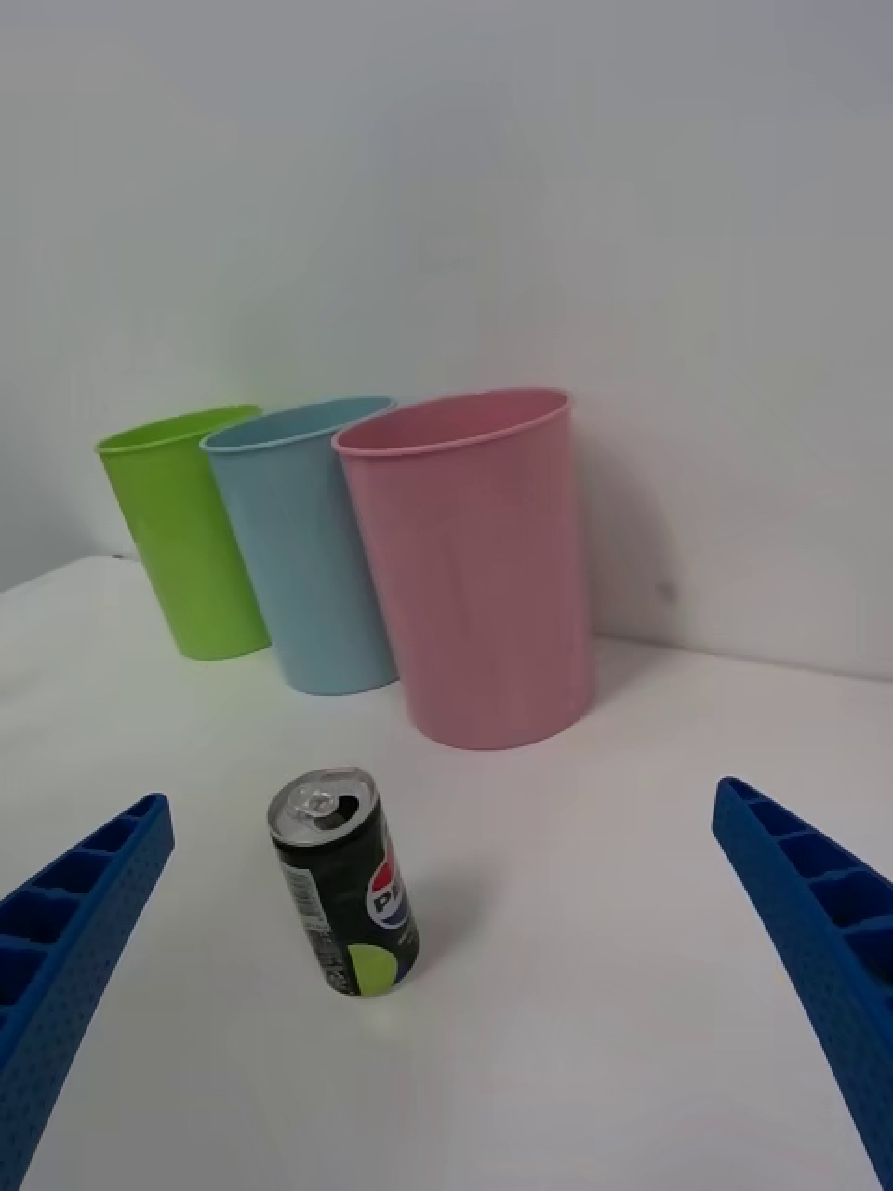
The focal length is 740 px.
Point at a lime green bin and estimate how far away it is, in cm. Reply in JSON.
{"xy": [172, 503], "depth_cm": 66.3}
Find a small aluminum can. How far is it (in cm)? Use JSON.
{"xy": [333, 845], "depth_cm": 32.1}
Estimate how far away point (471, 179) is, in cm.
53.1
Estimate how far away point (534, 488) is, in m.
0.450
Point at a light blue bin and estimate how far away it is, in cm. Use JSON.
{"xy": [287, 497], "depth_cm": 55.1}
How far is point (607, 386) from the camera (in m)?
0.541
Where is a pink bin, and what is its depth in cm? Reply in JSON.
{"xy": [469, 535], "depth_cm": 45.2}
